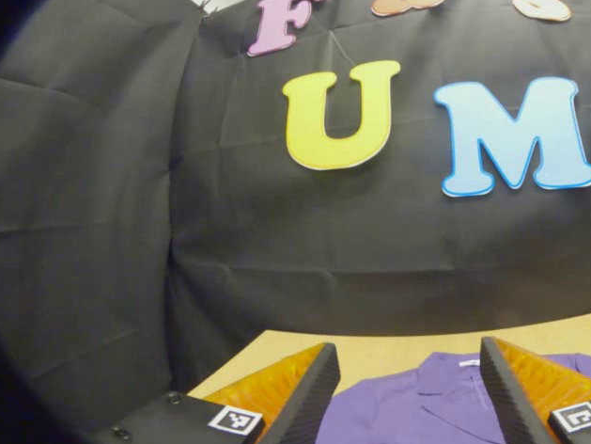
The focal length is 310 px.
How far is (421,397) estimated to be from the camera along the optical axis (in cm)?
39.5

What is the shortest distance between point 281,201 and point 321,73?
47.4 centimetres

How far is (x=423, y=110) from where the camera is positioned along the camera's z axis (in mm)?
699

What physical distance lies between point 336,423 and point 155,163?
3.817 ft

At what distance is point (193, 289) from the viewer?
1.124 meters

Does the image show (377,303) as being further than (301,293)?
No

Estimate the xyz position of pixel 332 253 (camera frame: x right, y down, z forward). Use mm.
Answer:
(99, 98, 825)

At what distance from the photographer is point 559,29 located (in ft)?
1.470

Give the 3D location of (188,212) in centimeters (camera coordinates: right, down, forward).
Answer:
(-42.2, -3.7, 111.8)

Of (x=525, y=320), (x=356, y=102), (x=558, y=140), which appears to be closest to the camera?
(x=558, y=140)

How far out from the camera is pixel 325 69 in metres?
0.866

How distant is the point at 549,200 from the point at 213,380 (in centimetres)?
90.5

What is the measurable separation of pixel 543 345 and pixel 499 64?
847 mm

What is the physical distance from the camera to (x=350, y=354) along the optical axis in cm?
64.6

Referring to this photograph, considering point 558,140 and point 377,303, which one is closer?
point 558,140

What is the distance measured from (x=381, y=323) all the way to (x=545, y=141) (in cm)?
70.2

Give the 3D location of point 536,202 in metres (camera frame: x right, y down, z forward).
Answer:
(0.563, -0.049, 0.541)

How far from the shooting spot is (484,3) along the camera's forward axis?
579mm

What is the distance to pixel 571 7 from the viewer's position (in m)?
0.401

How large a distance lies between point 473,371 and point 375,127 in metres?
0.718

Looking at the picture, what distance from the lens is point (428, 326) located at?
69.9cm

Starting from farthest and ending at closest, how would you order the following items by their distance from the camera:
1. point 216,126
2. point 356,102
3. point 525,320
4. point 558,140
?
point 216,126, point 356,102, point 525,320, point 558,140

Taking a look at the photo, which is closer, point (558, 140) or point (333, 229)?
point (558, 140)
